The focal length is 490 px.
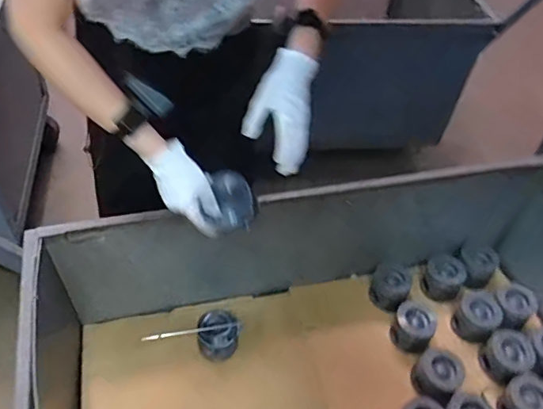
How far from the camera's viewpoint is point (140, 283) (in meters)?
1.025

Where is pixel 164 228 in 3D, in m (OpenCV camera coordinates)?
(-0.220, 0.050, 0.996)

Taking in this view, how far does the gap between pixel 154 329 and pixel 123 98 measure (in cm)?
56.0

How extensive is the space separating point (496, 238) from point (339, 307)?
0.395 metres

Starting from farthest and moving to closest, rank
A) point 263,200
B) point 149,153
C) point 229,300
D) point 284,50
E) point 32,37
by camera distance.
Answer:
1. point 229,300
2. point 263,200
3. point 284,50
4. point 149,153
5. point 32,37

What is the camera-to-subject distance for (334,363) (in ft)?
3.787

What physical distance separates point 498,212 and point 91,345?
941mm

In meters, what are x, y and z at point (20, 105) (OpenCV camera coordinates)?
(-0.794, -0.311, 1.550)

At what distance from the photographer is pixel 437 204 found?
3.758ft

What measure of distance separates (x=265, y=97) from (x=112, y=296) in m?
0.534

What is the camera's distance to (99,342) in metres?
1.034

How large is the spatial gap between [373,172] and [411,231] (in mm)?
801

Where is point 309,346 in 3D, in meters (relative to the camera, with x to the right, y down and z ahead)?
(0.089, 0.340, 1.158)

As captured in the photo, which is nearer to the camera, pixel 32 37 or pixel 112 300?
pixel 32 37

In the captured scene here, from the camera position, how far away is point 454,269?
116.8 cm

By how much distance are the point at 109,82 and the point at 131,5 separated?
127 mm

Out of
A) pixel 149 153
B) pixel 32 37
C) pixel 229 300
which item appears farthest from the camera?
pixel 229 300

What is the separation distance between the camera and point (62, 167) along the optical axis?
6.058 ft

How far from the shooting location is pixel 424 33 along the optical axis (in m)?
1.461

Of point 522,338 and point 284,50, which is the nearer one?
point 284,50

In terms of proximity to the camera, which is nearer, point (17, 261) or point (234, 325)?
point (17, 261)

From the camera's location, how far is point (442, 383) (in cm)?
95.7

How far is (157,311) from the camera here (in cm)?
108.2
